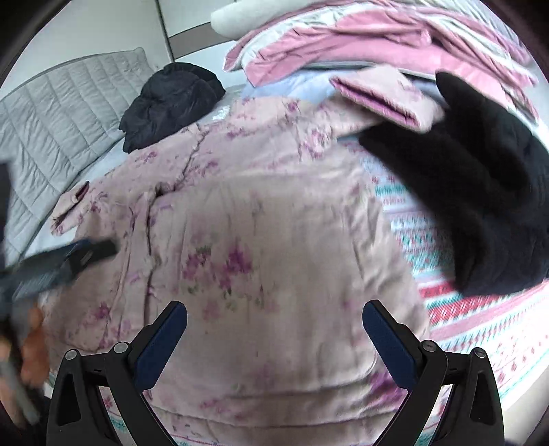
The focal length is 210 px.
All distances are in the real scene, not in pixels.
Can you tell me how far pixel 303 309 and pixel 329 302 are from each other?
20 millimetres

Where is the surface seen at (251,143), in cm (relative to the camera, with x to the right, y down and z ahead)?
(-4.0, -15.9, 32.8)

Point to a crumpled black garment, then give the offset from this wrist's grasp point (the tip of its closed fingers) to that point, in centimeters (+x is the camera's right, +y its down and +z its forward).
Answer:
[171, 103], offset (-38.0, -53.0, 45.7)

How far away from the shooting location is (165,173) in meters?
0.343

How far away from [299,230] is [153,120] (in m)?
0.718

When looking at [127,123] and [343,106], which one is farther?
[127,123]

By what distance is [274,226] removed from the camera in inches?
8.56

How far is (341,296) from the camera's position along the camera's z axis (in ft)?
0.506

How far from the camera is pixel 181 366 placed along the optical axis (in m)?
0.142

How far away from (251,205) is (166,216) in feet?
0.396

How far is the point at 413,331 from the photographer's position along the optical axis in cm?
11.8

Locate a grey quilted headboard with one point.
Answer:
(51, 120)

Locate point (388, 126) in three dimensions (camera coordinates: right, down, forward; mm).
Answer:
(169, -168, 251)

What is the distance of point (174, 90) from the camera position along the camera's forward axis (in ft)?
1.880

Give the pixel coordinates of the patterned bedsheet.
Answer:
(480, 326)

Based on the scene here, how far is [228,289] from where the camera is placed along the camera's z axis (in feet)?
0.592

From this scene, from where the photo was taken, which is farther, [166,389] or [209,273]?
[209,273]

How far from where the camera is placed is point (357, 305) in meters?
0.146

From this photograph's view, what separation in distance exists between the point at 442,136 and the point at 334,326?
0.246 meters

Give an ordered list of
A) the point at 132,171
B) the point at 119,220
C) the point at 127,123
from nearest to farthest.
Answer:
the point at 119,220 < the point at 132,171 < the point at 127,123
